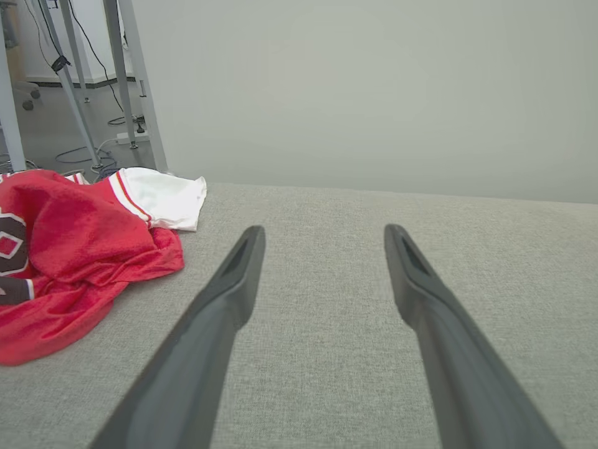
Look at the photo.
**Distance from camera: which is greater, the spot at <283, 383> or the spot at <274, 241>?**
spot at <274, 241>

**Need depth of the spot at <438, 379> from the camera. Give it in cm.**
6.3

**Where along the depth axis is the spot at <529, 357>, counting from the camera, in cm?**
22.5

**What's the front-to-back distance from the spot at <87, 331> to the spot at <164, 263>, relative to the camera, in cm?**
3.7

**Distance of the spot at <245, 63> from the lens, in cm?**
59.2

